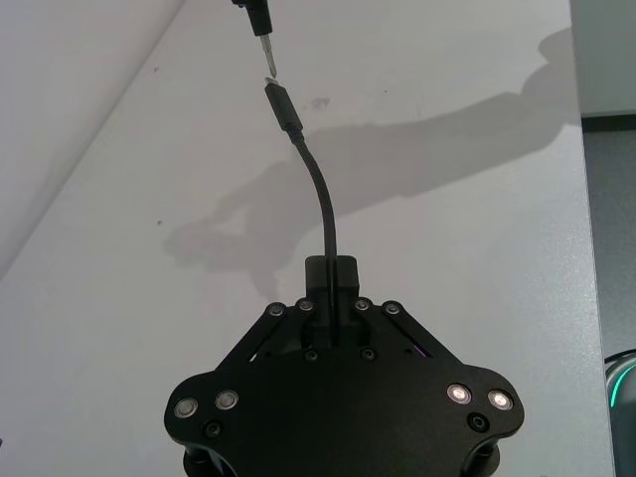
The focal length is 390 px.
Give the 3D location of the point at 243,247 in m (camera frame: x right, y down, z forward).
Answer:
(-0.063, 0.007, 0.337)

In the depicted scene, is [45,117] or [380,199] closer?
[380,199]

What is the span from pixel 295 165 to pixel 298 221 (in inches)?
2.59

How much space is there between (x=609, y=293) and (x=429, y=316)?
0.996m

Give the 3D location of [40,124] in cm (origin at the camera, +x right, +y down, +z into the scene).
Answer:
(-31.2, -13.0, 43.6)

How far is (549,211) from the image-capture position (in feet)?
0.899

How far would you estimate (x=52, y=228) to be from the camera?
42.1 centimetres

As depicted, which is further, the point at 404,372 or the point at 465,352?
the point at 465,352

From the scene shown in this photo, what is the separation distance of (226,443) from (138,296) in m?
0.280

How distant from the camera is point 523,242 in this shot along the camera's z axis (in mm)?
267

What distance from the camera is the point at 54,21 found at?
1.469 feet

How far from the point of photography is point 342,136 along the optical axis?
37.0 cm

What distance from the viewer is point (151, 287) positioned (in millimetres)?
341

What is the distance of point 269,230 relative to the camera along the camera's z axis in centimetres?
33.8

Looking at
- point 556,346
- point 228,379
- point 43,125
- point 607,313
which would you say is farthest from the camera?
point 607,313

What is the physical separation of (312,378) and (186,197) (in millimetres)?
321

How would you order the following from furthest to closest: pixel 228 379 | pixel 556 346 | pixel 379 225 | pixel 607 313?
pixel 607 313 → pixel 379 225 → pixel 556 346 → pixel 228 379

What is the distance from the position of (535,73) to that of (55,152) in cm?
51.4

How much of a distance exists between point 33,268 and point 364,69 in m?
0.402

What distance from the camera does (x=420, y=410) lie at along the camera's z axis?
0.333 ft

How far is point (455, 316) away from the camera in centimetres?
25.3

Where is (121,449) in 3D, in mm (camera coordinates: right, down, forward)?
(-137, 146, 270)

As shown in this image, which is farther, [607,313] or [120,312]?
[607,313]
